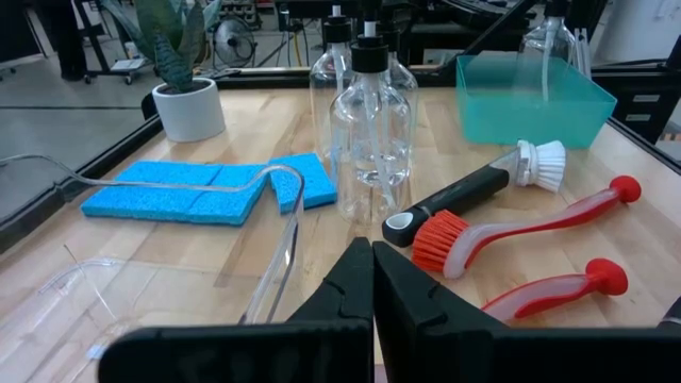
(1) When the blue sponge @ (320,190) is spotted before the brush handle @ (462,196) during a straight side-to-side glance across the photo, toward which side, right or left, is the glance moving?
Solution: Right.
(2) To separate the brush handle @ (462,196) from the gripper, is it good advice to move the brush handle @ (462,196) toward the camera image's right?
Solution: Yes.
(3) After mirroring the image left-to-right, would the red-handled brush @ (450,240) sit to the left or right of the blue sponge @ (320,190)?
Solution: Left.
(4) Looking at a transparency of this image from its reverse side, is the red-handled brush @ (450,240) to the left or right?
Solution: Left.
